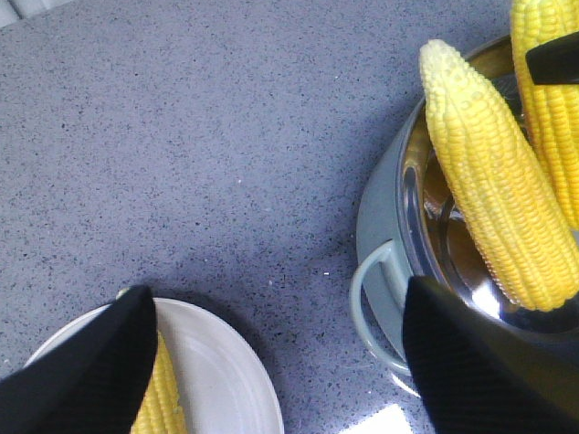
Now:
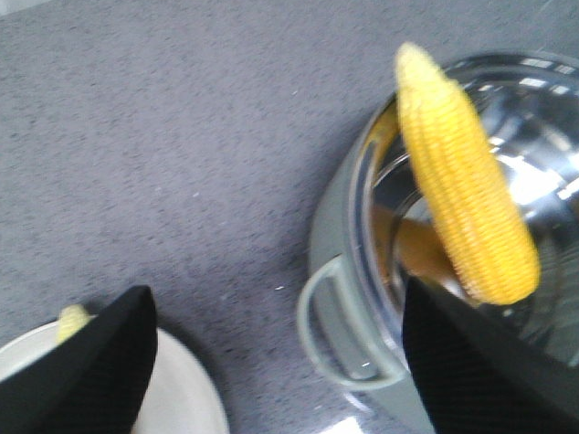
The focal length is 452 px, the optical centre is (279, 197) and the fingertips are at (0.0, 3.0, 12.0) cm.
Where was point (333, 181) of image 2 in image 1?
[380, 166]
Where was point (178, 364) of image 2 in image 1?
[228, 346]
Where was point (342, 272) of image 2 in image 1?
[395, 257]
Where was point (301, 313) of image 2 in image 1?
[354, 300]
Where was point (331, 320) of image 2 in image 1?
[384, 305]
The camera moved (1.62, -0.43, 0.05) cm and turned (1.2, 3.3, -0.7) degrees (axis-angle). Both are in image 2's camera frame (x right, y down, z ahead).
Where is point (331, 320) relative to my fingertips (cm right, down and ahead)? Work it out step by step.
Same point in image 1: (384, 305)
Lens distortion: small
With the camera's turn undone = (384, 305) rotated by (-1.2, -3.3, 0.7) degrees = (356, 315)
Shift in x = 356 − 331 = 25 px
Pixels from centre = 356 − 279 = 77 px
Depth = (focal length × move right − pixels from centre × move ahead) / shift = (452 × 1.62 − 77 × 0.05) / 25 = (732.24 − 3.85) / 25 = 728.39 / 25 = 29.1 cm
Right of the camera = (x − centre x) × depth / focal length = (331 − 279) × 29.1 / 452 = 3.3 cm
Down from the camera = (y − centre y) × depth / focal length = (320 − 197) × 29.1 / 452 = 7.9 cm
Offset = (right, down, depth) − fingertips = (3.3, 7.9, 29.1) − (0.0, 3.0, 12.0) = (3.3, 4.9, 17.1) cm
Between the fingers? no
